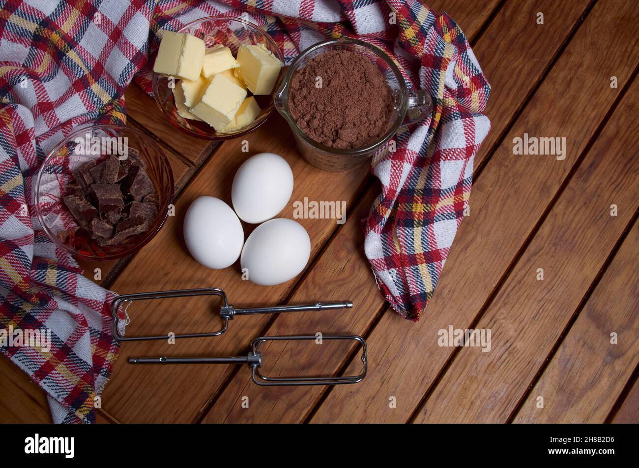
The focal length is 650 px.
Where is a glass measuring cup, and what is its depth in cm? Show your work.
Location: (401, 107)
Edges: (291, 130), (424, 90)
Apparent size = √((424 − 291)² + (130 − 90)²) = 139 px
True size ≈ 10.2 cm
Distance from the camera = focal length × true size ÷ apparent size = 650 × 10.2 ÷ 139 = 47.7 cm
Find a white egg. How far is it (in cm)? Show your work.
Location: (213, 233)
Edges: (200, 197), (225, 267)
Apparent size = √((225 − 200)² + (267 − 197)²) = 74 px
True size ≈ 5.5 cm
Distance from the camera = focal length × true size ÷ apparent size = 650 × 5.5 ÷ 74 = 48.3 cm
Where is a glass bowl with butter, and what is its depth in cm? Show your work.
Location: (217, 77)
Edges: (154, 93), (283, 60)
Apparent size = √((283 − 154)² + (93 − 60)²) = 133 px
True size ≈ 10.0 cm
Distance from the camera = focal length × true size ÷ apparent size = 650 × 10.0 ÷ 133 = 48.9 cm
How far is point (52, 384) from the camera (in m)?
0.50
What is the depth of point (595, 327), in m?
0.53
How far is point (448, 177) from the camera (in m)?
0.51
